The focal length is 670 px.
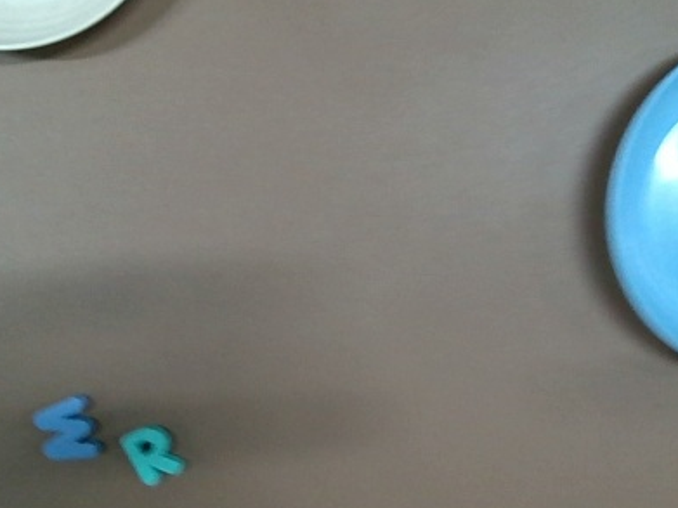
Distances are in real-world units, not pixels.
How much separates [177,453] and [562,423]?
0.786ft

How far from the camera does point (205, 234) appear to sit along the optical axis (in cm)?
40.3

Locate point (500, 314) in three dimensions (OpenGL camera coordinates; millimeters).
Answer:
(98, -37, -400)

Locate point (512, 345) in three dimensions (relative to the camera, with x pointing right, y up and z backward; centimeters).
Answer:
(10.6, -5.6, -40.1)

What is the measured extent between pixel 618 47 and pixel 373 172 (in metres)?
0.158

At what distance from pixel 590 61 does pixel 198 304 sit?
27.0 centimetres

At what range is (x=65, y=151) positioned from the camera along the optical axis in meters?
0.403

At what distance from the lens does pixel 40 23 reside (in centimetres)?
38.7

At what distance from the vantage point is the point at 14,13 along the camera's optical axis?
39.1 cm

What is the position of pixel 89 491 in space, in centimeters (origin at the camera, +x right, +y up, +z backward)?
(-15.7, -14.9, -41.8)

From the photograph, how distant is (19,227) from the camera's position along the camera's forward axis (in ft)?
1.336

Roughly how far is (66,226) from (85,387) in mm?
99

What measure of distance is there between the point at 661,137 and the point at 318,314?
0.732 feet

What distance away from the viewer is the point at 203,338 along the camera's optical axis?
0.408 metres

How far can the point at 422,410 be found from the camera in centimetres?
40.6

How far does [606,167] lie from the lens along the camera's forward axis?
0.391 meters

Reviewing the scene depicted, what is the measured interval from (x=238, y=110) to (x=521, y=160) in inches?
6.58

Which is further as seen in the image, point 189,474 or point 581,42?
point 189,474

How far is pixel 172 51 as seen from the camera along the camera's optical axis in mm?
397
